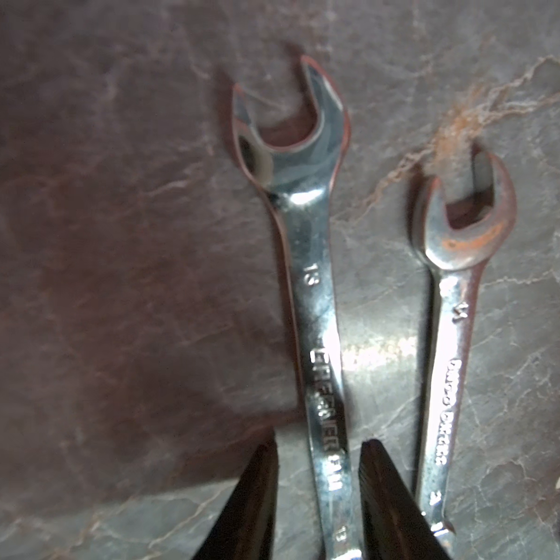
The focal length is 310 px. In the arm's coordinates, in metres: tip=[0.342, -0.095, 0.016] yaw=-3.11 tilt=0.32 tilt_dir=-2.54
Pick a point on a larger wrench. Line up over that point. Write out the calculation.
Larger wrench: at (313, 291)
Where the gripper would land: (317, 449)
Offset right in the picture: about 0.000 m
Offset up in the picture: about 0.049 m
Picture right, in the arm's axes = (cos(yaw), sin(yaw)) = (cos(-3.11), sin(-3.11)) = (-1.000, -0.032)
Picture up, in the arm's axes = (-sin(yaw), cos(yaw)) = (0.032, -1.000)
Move = offset right * picture right + offset up * picture up = 0.000 * (-1.000, -0.032) + 0.049 * (0.032, -1.000) = (0.002, -0.049) m
New position = tip + move = (0.342, -0.095) + (0.002, -0.049) = (0.344, -0.144) m
Distance to move = sqrt(0.002^2 + (-0.049)^2) = 0.049 m
Lined up before the move (within 0.02 m)? 0.049 >= 0.02, so no
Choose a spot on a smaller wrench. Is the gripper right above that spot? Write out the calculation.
Smaller wrench: at (454, 311)
Where the gripper would land: (317, 449)
Offset right in the picture: about 0.042 m
Offset up in the picture: about 0.040 m
Picture right, in the arm's axes = (cos(yaw), sin(yaw)) = (cos(-3.11), sin(-3.11)) = (-1.000, -0.032)
Picture up, in the arm's axes = (-sin(yaw), cos(yaw)) = (0.032, -1.000)
Move = offset right * picture right + offset up * picture up = 0.042 * (-1.000, -0.032) + 0.040 * (0.032, -1.000) = (-0.041, -0.041) m
New position = tip + move = (0.342, -0.095) + (-0.041, -0.041) = (0.301, -0.136) m
Distance to move = sqrt((-0.041)^2 + (-0.041)^2) = 0.058 m
Lined up (within 0.02 m)? 0.058 >= 0.02, so no
